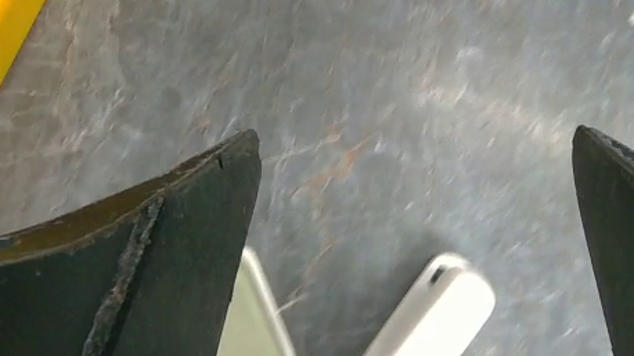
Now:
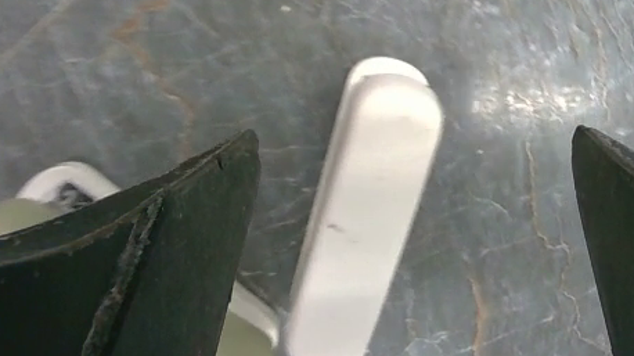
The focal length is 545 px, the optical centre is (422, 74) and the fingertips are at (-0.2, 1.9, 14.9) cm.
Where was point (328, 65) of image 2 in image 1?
[420, 249]
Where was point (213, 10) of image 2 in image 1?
[370, 190]
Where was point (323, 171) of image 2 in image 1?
[391, 317]
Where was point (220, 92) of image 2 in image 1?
[352, 239]
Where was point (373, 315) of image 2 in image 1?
out of view
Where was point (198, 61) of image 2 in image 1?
[348, 215]
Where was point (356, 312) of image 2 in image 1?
out of view
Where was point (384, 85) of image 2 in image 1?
[462, 275]
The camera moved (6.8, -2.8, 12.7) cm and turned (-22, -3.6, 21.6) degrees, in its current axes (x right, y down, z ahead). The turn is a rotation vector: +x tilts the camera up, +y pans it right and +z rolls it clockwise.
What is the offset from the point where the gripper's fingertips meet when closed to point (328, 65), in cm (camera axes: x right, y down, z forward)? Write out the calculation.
Match in image 1: (420, 249)
Lens distortion: small
Corrected for the turn = (420, 249) rotated by (22, 3.6, -21.6) degrees = (477, 22)
Shift in x = 477 - 328 = 149 px
Pixels from centre = 477 - 422 = 55 px
Depth = (focal length * move right - pixels from centre * move ahead) / shift = (545 * 6.8 - 55 * 12.7) / 149 = (3706 - 698.5) / 149 = 3007.5 / 149 = 20.2 cm
Right of the camera = (x - centre x) * depth / focal length = (328 - 422) * 20.2 / 545 = -3.5 cm
Down from the camera = (y - centre y) * depth / focal length = (65 - 74) * 20.2 / 545 = -0.3 cm
From the fingertips = (right, down, depth) - fingertips = (-3.5, -0.3, 20.2) - (-0.2, 1.9, 14.9) = (-3.3, -2.2, 5.3) cm
Between the fingers? no
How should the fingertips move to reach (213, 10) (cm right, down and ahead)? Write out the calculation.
Match in image 1: (370, 190)
Lens distortion: small
Corrected for the turn = (370, 190) rotated by (22, 3.6, -21.6) degrees = (411, -13)
Shift in x = 411 - 213 = 198 px
Pixels from centre = 411 - 422 = -11 px
Depth = (focal length * move right - pixels from centre * move ahead) / shift = (545 * 6.8 - (-11) * 12.7) / 198 = (3706 - (-139.7)) / 198 = 3845.7 / 198 = 19.4 cm
Right of the camera = (x - centre x) * depth / focal length = (213 - 422) * 19.4 / 545 = -7.4 cm
Down from the camera = (y - centre y) * depth / focal length = (10 - 74) * 19.4 / 545 = -2.3 cm
From the fingertips = (right, down, depth) - fingertips = (-7.4, -2.3, 19.4) - (-0.2, 1.9, 14.9) = (-7.2, -4.2, 4.5) cm
Between the fingers? no
